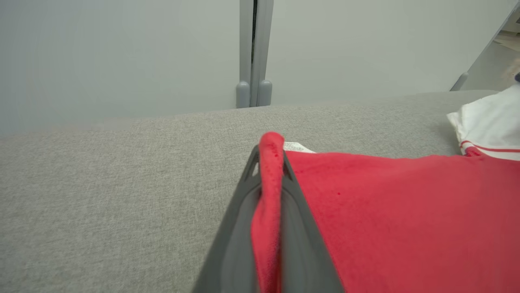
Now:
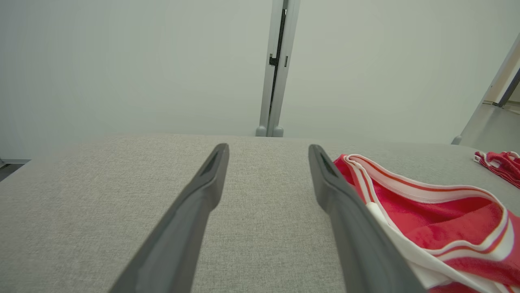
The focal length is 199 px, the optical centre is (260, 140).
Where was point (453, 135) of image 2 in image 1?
[459, 72]
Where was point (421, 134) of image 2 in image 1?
[431, 73]
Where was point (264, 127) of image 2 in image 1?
[246, 84]
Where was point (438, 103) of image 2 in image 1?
[456, 33]
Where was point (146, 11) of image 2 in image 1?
out of view
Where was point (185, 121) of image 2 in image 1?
[132, 87]
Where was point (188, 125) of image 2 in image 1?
[139, 92]
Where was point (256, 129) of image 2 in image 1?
[236, 87]
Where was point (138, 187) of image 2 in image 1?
out of view
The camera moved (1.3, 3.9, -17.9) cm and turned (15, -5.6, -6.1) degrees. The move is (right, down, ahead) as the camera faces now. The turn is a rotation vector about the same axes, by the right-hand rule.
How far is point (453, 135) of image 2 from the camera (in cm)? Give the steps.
In image 1: (459, 72)
Lens distortion: too large to triangulate
Estimated depth ~ 94.4 cm
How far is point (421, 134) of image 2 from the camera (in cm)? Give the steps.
In image 1: (431, 73)
Lens distortion: too large to triangulate
Estimated depth ~ 91.0 cm
